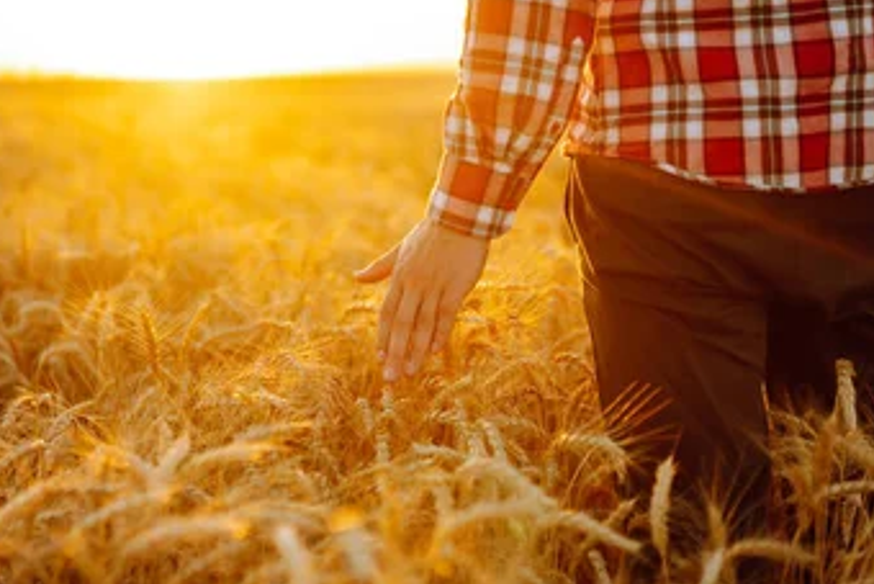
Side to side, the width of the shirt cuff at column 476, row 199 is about 9.3 cm.
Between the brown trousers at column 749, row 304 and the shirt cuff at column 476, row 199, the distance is 30.7 cm.
